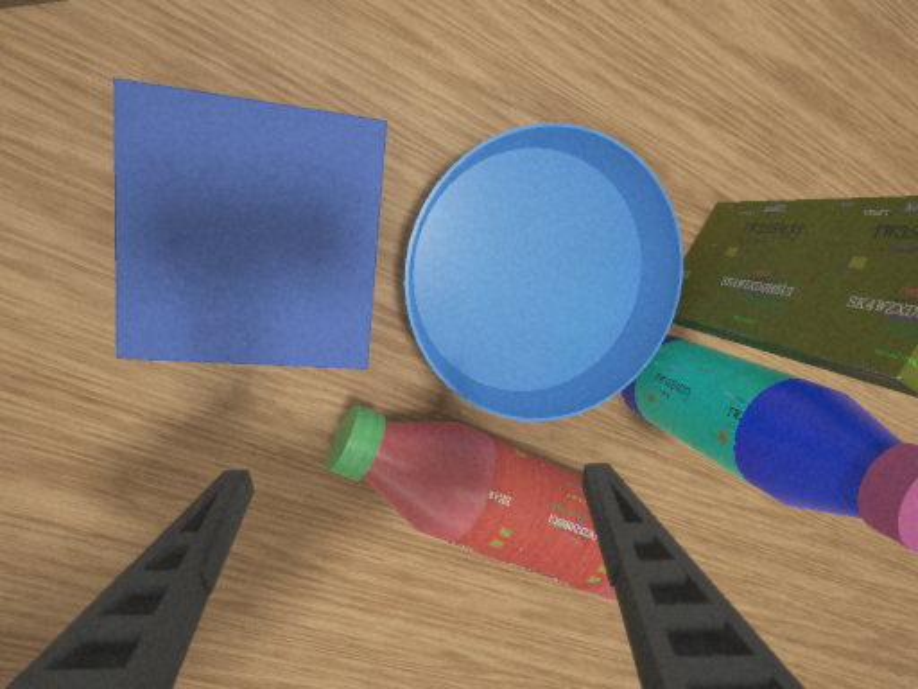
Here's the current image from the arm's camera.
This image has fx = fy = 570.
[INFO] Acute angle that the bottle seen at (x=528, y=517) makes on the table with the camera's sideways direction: 28°
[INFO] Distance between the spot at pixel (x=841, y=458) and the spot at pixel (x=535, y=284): 14.2 cm
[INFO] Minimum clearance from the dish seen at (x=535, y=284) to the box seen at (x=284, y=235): 1.2 cm
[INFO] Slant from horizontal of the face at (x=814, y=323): 90°
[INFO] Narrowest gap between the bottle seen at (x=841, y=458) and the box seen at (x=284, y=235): 13.5 cm
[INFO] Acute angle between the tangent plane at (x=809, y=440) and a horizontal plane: 70°
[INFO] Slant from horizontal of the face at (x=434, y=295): 0°
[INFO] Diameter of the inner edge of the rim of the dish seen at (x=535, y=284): 12.8 cm
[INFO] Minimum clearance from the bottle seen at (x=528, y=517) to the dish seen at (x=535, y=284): 1.0 cm
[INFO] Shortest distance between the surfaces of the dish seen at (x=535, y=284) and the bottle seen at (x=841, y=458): 0.5 cm
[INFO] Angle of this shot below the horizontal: 71°
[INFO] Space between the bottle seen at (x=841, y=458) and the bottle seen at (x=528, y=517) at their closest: 3.8 cm
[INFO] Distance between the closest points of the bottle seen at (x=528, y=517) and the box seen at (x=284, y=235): 1.6 cm
